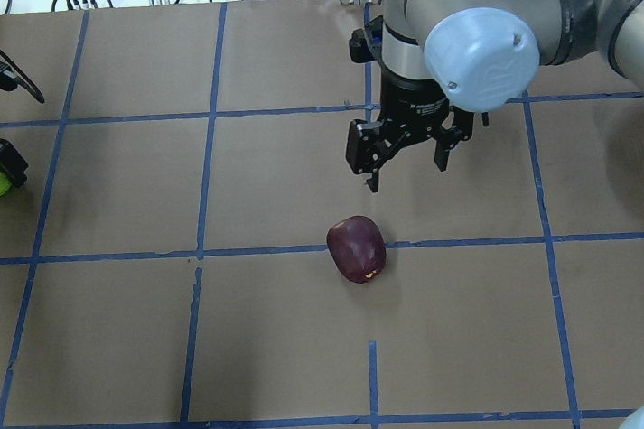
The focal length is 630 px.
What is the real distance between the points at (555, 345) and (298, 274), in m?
0.35
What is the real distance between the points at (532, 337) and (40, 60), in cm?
90.7
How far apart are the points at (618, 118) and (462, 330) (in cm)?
41.3
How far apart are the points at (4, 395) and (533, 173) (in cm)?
78.5
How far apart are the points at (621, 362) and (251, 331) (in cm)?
47.9
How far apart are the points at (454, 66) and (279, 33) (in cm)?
66.8
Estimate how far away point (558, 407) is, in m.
0.78
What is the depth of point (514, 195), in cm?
90.3
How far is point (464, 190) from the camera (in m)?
0.91
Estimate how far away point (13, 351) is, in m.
0.85
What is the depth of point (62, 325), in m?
0.86
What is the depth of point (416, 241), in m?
0.88
